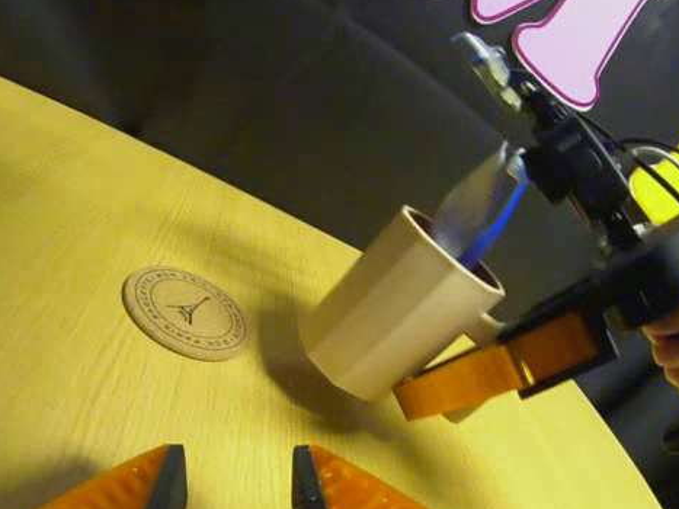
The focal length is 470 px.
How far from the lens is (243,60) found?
0.441 meters

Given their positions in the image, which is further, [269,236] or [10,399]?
[269,236]

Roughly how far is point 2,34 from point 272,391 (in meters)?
0.523

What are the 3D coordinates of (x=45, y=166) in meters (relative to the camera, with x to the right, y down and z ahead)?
(-0.242, -0.085, 0.325)

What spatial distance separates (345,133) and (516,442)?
1.331 feet

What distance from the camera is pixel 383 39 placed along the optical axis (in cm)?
43.7

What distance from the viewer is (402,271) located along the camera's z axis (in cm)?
25.4

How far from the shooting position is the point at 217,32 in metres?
0.416

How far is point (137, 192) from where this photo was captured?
15.30 inches

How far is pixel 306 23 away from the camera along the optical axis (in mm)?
419

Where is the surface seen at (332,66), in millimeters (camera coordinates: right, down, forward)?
(-1, -224, 453)

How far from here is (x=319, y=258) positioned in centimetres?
51.6

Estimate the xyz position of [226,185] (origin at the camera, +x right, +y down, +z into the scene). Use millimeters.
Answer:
(-135, -95, 542)

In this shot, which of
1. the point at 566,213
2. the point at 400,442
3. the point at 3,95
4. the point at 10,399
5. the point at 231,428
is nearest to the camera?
the point at 10,399

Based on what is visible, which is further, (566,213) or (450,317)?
(566,213)

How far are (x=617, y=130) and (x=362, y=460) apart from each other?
0.544 metres

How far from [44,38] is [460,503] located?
0.629 meters

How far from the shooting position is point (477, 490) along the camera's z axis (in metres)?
0.284

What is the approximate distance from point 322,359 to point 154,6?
0.417 m

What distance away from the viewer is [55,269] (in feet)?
0.790

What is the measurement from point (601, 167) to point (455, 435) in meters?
0.245

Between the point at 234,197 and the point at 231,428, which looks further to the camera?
the point at 234,197

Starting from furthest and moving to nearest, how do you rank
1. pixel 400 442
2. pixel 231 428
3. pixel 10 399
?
pixel 400 442
pixel 231 428
pixel 10 399
